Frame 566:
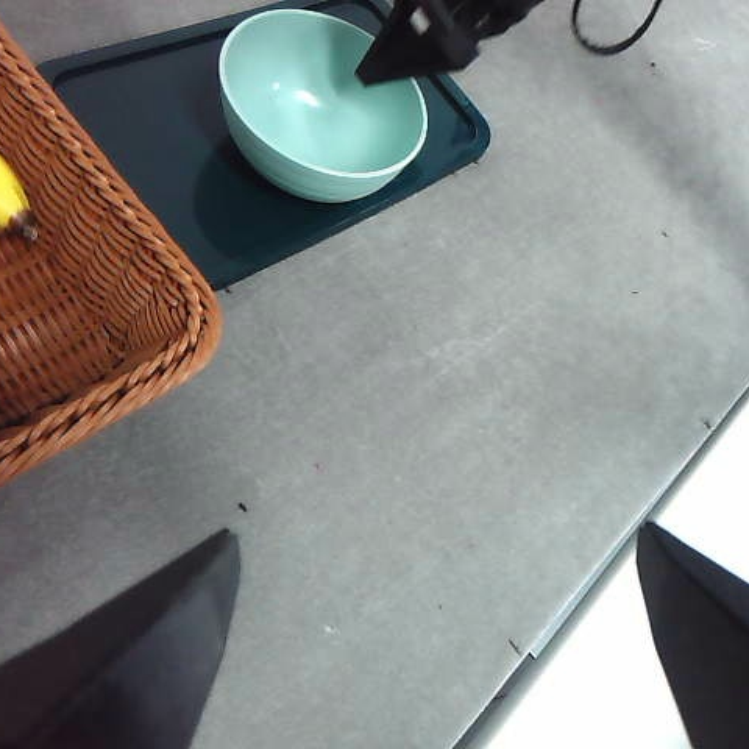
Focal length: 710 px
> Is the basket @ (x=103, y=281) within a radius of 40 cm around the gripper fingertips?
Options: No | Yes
Yes
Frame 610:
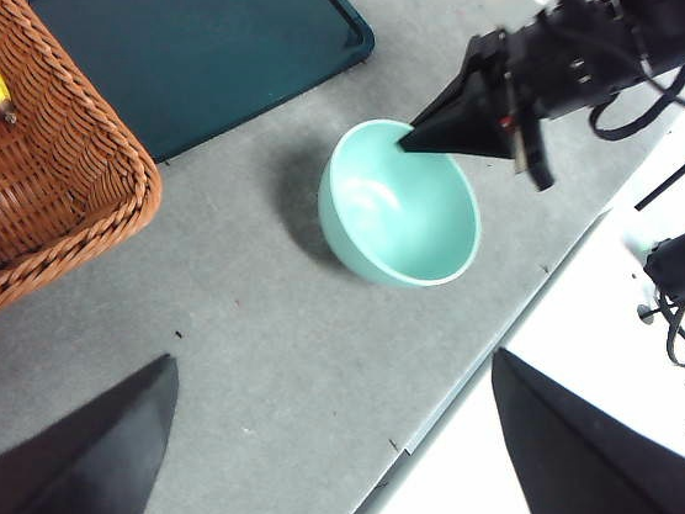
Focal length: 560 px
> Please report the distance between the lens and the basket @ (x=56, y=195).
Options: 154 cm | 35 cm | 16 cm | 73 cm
35 cm
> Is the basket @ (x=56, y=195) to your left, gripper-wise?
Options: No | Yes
Yes
